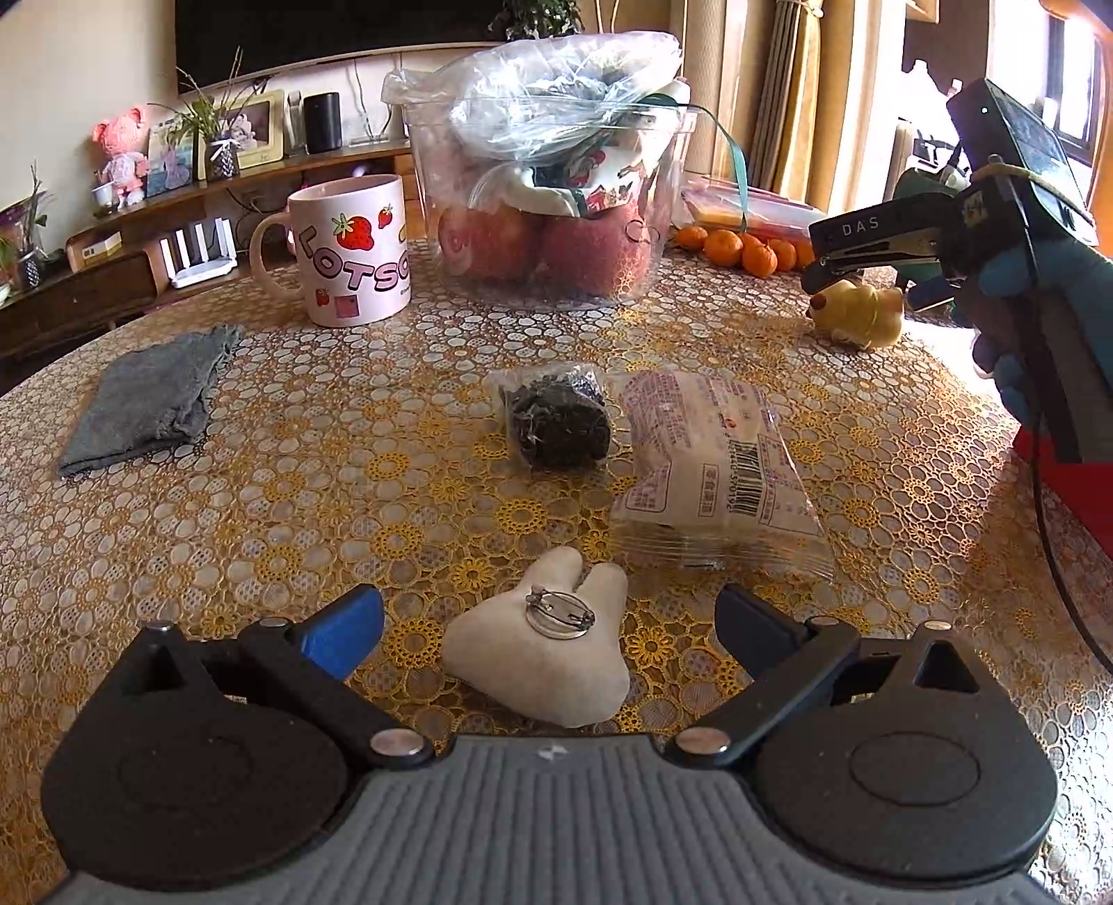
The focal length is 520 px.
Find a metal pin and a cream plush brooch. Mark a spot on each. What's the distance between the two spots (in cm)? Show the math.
Metal pin: pixel (560, 613), depth ≈ 13.3 cm
Cream plush brooch: pixel (539, 643), depth ≈ 12.7 cm
Offset across the image ≈ 0.8 cm
Depth offset = 13.3 - 12.7 = 0.6 cm
Distance = √(offset across the image² + depth offset²) = √(0.8² + 0.6²) = 1.0 cm
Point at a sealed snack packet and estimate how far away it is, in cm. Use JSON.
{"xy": [716, 466], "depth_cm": 16.6}
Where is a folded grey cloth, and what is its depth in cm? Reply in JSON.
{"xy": [149, 397], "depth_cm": 24.9}
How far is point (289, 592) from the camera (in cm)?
16.9
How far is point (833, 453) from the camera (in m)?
0.240
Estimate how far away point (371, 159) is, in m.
1.323
